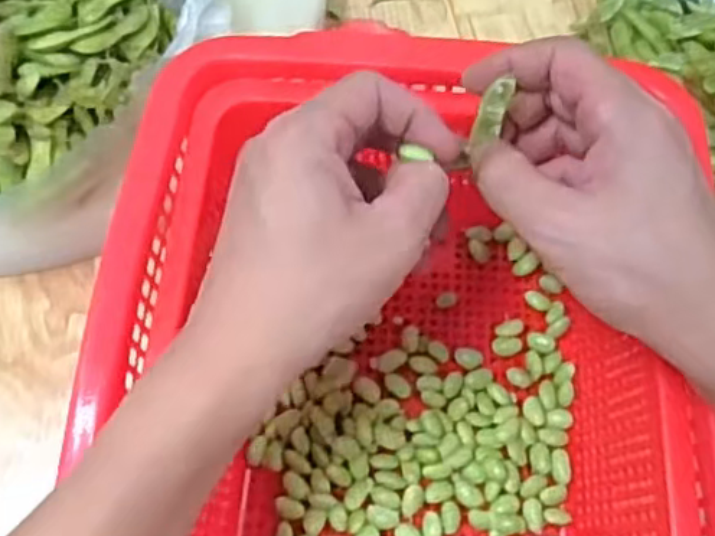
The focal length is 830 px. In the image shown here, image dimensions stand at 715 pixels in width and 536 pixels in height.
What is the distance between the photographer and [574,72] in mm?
314

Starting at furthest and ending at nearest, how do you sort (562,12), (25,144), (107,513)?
(562,12)
(25,144)
(107,513)

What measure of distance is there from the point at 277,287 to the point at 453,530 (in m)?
0.168

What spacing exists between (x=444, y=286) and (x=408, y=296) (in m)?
0.020

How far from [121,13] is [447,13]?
7.94 inches

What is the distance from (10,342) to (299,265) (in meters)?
0.223

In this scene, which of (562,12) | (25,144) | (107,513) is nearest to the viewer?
(107,513)

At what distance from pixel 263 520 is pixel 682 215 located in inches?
9.37

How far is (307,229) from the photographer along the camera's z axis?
29.8 cm

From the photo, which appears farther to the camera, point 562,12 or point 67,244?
point 562,12

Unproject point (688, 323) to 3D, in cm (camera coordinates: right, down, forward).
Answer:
(11.7, 1.9, 29.0)

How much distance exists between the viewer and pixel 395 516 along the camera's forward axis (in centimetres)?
39.8

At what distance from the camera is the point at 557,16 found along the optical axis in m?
0.520

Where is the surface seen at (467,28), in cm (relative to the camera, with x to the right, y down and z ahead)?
(7.1, -15.5, 52.0)

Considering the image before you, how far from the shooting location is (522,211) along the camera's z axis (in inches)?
12.15

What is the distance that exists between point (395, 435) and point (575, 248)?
15.1 centimetres

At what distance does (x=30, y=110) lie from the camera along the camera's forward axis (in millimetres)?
420

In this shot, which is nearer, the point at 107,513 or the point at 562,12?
the point at 107,513

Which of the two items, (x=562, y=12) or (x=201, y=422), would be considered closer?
(x=201, y=422)

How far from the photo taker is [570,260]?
30.3cm

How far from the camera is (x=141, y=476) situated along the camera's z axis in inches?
10.80

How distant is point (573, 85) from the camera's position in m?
0.316

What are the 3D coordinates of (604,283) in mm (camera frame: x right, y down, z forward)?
(90, 5, 300)
